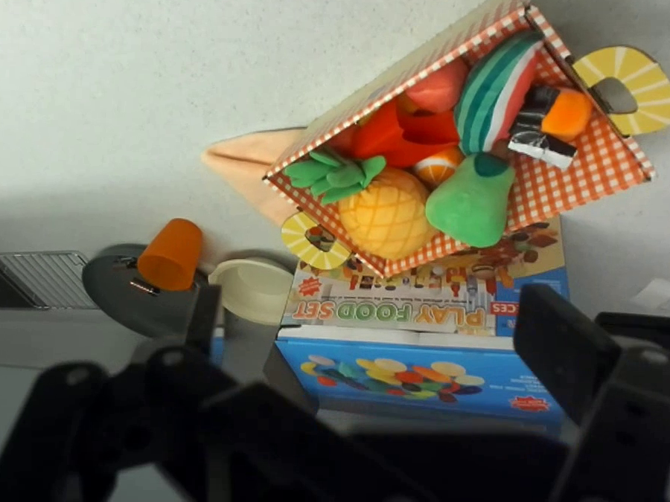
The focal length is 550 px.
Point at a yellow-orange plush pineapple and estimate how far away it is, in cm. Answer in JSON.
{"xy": [385, 221], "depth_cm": 50.9}
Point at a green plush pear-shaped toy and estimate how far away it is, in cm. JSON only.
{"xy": [467, 201], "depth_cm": 46.8}
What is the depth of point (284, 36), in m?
0.52
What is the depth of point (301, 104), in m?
0.57
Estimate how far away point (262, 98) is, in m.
0.58
